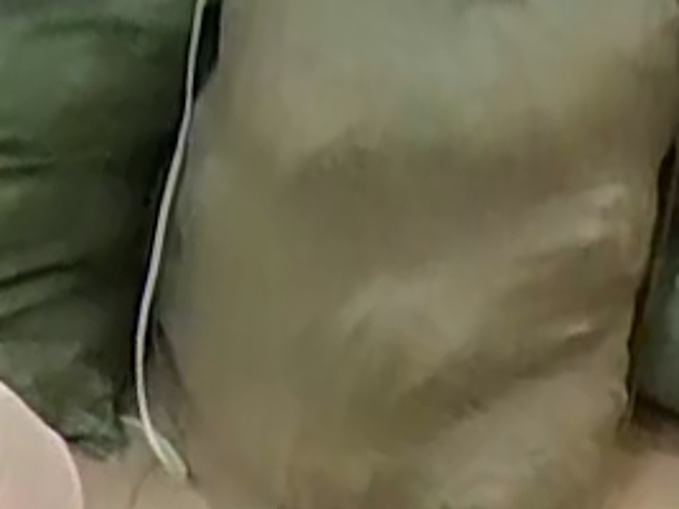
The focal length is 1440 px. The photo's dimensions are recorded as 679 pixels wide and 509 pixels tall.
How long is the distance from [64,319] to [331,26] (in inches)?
14.46

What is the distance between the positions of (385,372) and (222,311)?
187mm

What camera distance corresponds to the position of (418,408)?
107.3 cm

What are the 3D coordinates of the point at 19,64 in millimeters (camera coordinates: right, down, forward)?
(-281, -166, 1299)

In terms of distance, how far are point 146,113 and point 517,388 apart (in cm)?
46.5

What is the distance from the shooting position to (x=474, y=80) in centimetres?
102.8

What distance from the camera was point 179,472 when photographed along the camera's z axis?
4.135ft

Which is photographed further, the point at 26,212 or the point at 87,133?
the point at 87,133

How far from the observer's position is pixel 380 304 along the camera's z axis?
1017mm

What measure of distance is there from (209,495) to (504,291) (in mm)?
351

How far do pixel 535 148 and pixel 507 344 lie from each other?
15.0cm

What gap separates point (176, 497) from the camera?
3.940ft

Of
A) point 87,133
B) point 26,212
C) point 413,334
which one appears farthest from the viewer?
point 87,133

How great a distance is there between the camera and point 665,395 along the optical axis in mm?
1137

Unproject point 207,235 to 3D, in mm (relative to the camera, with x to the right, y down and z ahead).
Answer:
(-110, -16, 1217)

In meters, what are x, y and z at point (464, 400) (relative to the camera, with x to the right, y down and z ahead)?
(0.094, 0.110, 1.081)

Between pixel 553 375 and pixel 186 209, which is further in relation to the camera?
pixel 186 209

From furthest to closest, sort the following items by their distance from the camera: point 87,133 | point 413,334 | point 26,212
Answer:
point 87,133 > point 26,212 > point 413,334

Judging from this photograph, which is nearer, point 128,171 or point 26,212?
point 26,212

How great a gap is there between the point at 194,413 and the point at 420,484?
9.80 inches

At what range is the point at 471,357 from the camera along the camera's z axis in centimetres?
104.8

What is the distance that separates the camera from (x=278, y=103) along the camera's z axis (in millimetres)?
1100

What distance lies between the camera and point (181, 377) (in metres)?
1.249
